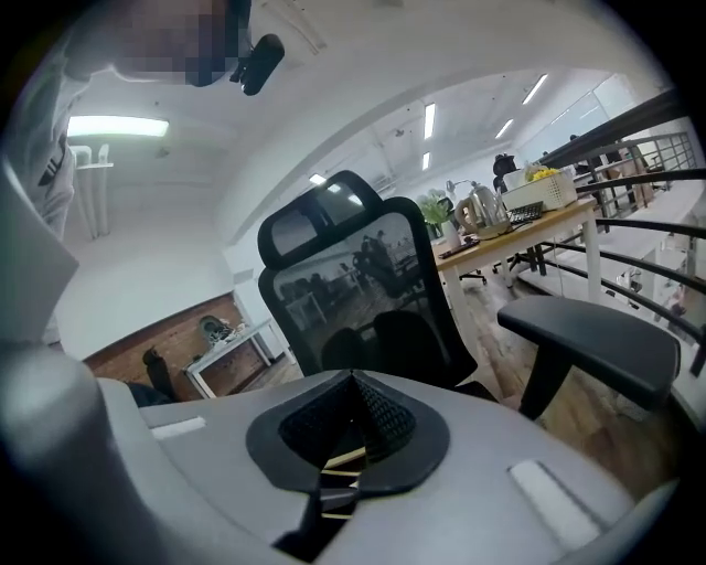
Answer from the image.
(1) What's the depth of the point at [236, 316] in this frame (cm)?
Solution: Approx. 233.5 centimeters.
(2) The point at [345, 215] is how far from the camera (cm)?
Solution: Approx. 41.5 centimeters.
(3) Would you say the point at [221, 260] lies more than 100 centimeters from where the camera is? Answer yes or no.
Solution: Yes.
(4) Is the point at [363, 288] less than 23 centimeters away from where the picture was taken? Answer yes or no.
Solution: No.
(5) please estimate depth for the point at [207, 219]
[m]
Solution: Approx. 2.187 meters.
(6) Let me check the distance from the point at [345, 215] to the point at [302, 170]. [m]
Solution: Approx. 1.749 meters.
